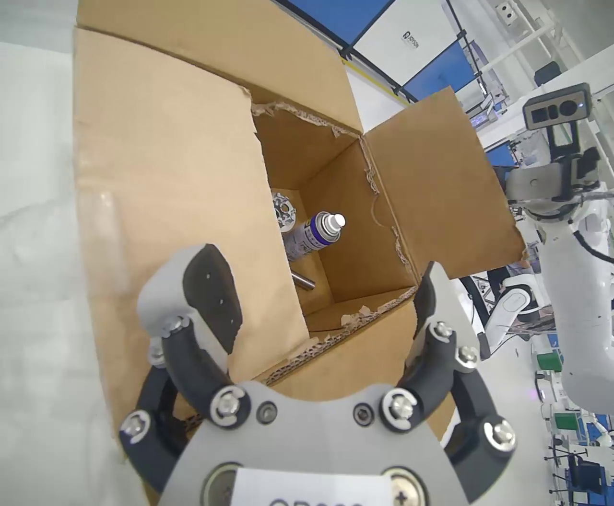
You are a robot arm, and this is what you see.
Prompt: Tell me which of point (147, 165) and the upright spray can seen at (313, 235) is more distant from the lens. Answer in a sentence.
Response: From the camera's viewpoint, the farther of point (147, 165) and the upright spray can seen at (313, 235) is the upright spray can seen at (313, 235).

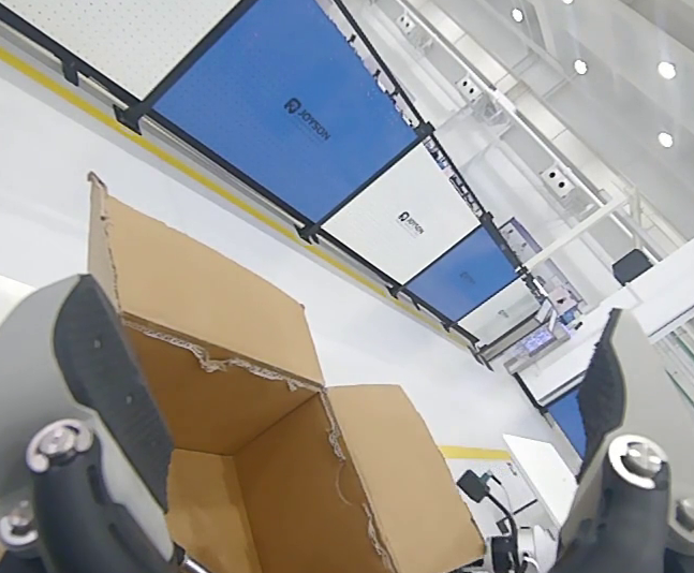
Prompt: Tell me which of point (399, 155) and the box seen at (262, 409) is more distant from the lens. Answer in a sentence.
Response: From the camera's viewpoint, the farther of point (399, 155) and the box seen at (262, 409) is point (399, 155).

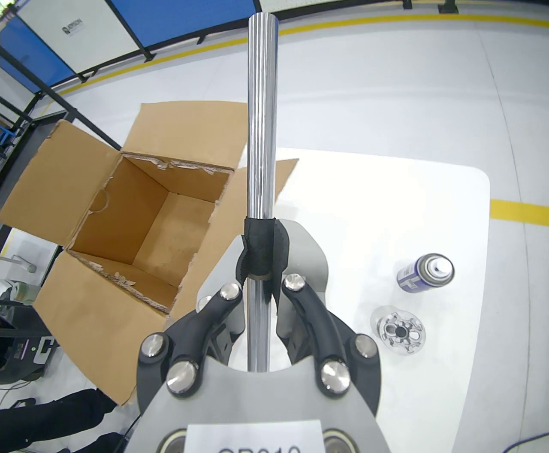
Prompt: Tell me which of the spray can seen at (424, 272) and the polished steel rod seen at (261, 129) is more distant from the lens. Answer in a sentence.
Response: From the camera's viewpoint, the farther of the spray can seen at (424, 272) and the polished steel rod seen at (261, 129) is the spray can.

